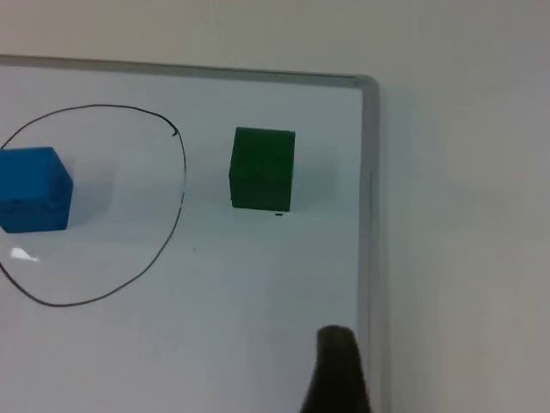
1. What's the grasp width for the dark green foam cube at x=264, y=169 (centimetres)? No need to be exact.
5
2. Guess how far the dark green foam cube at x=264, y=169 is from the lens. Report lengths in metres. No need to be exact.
0.41
